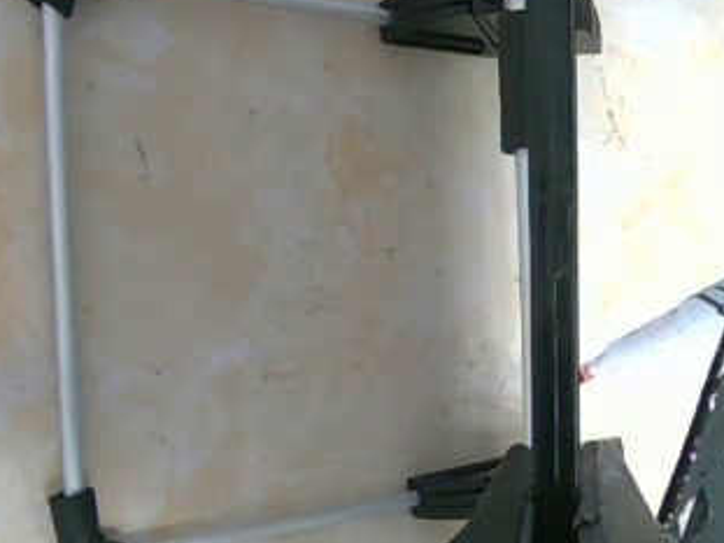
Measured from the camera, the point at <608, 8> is 36.3 cm away.
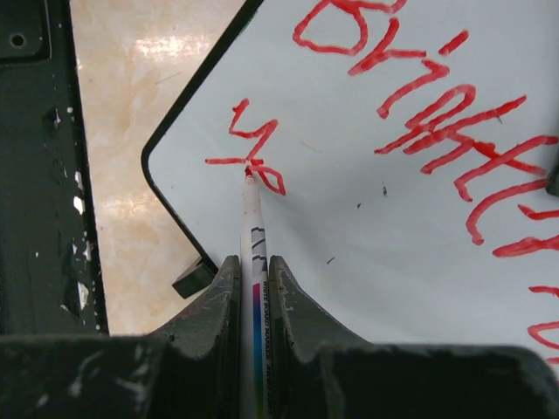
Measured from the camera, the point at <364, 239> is 16.6 cm away.
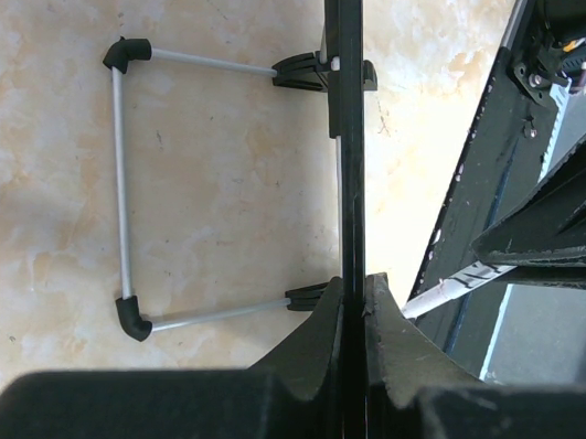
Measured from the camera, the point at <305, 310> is 32.4 cm away.
